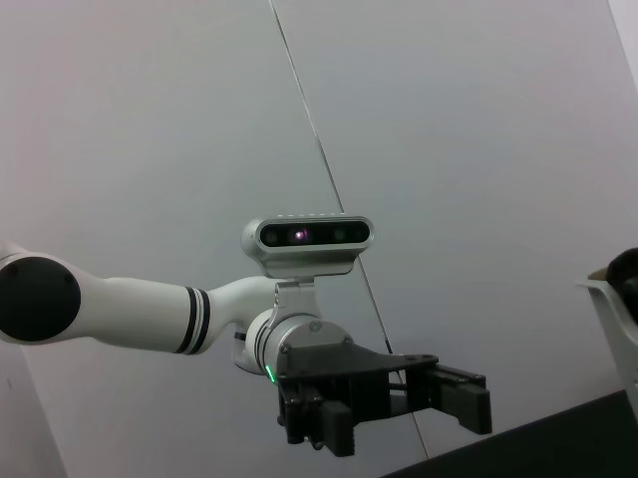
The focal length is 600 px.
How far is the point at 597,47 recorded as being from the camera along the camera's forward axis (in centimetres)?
75.8

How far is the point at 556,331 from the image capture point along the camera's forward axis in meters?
0.74

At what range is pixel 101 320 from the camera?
0.43 m

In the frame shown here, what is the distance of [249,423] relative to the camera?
0.71m

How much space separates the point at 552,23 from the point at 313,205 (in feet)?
1.23

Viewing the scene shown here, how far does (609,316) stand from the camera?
1.376 ft

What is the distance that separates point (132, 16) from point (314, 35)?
0.21m

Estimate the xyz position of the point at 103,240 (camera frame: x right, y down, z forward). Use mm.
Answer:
(-252, 0, 689)

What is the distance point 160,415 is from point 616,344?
496 mm

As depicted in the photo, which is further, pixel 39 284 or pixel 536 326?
pixel 536 326

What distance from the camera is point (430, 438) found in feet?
2.40

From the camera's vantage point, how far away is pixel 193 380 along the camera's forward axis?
70.4 centimetres

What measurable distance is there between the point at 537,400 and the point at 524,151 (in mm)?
305

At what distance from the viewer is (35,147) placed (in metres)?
0.68

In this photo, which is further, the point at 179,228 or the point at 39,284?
the point at 179,228

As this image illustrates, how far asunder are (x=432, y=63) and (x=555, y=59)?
15.6 centimetres

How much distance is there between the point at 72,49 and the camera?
686 millimetres

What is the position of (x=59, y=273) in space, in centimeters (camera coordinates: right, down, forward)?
(-17.9, 2.2, 40.8)

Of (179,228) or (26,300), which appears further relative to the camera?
(179,228)

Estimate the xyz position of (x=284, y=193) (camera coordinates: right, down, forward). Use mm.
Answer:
(-49, -55, 713)

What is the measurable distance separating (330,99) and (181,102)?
0.17 m
